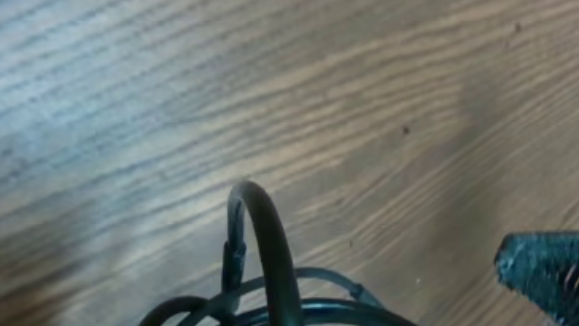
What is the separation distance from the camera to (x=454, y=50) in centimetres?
32.7

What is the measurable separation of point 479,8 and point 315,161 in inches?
6.22

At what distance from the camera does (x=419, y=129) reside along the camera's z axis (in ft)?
1.024

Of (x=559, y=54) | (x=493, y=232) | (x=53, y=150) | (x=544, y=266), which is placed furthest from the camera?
(x=559, y=54)

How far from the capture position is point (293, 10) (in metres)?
0.279

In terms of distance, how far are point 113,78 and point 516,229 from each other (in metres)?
0.269

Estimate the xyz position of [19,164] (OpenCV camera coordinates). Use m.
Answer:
(-0.112, 0.001, 0.218)

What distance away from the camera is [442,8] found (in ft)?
1.066

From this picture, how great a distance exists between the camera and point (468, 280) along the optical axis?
12.72 inches

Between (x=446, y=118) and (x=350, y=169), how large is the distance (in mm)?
77

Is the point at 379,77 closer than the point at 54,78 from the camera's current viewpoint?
No

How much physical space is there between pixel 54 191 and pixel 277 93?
0.117 m

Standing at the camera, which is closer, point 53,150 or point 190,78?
point 53,150

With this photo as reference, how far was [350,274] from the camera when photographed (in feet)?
0.936

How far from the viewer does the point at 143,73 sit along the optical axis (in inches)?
9.55

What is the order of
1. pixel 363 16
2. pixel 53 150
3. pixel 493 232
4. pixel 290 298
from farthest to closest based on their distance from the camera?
pixel 493 232 → pixel 363 16 → pixel 53 150 → pixel 290 298

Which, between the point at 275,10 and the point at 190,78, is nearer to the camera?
the point at 190,78

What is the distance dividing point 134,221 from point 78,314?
0.047m

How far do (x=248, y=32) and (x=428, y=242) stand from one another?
161mm

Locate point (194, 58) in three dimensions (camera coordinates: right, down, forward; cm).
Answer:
(-4.5, -5.0, 25.4)

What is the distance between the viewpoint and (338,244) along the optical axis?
0.283 m

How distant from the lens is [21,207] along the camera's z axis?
217 mm

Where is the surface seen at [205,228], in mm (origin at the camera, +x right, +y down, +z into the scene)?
(-40, 32, 251)
